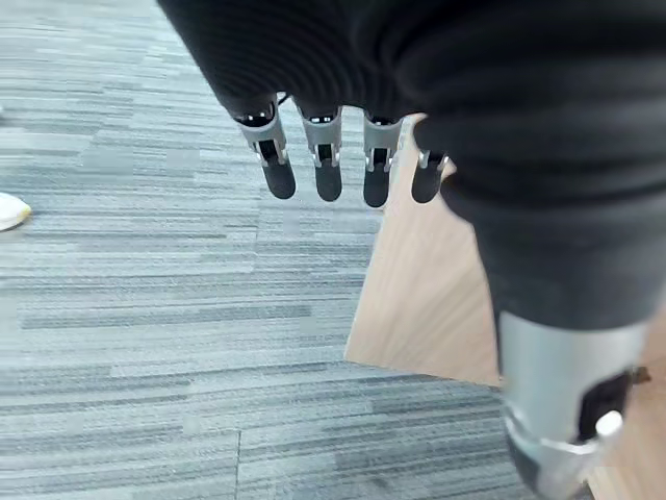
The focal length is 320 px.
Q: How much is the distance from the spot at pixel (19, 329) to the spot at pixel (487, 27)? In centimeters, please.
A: approx. 78.9 centimeters
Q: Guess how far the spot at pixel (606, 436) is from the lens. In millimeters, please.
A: approx. 73 millimeters
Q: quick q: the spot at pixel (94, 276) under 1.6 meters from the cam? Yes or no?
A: yes
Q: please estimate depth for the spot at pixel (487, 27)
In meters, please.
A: approx. 0.041 meters
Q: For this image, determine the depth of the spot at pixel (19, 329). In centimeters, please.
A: approx. 56.3 centimeters
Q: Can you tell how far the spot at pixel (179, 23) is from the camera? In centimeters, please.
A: approx. 6.1 centimeters
